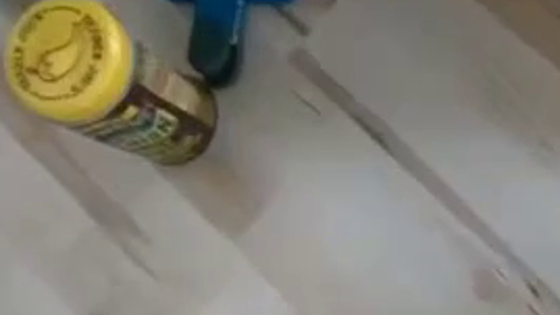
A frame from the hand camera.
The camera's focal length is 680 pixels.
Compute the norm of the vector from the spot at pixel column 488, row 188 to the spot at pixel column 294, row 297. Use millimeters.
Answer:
112 mm or so.
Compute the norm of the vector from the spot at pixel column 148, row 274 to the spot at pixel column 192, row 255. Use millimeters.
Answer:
26 mm or so.
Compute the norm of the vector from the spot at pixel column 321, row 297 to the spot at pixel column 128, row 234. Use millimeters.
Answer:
112 mm or so.
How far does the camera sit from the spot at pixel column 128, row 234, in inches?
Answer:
15 in from the camera.
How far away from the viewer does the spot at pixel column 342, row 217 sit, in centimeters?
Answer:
About 34 cm.
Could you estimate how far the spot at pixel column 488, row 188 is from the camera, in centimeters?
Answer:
Close to 33 cm.
